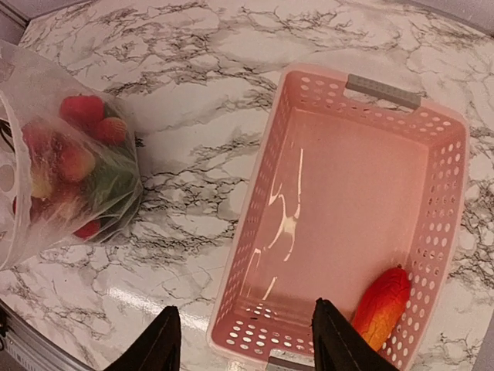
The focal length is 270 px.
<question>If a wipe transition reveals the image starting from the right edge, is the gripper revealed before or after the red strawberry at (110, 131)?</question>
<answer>Before.</answer>
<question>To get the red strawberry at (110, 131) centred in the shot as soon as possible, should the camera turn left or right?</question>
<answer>Left.</answer>
